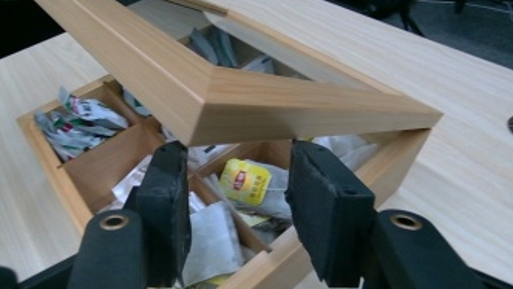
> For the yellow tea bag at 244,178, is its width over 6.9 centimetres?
No.
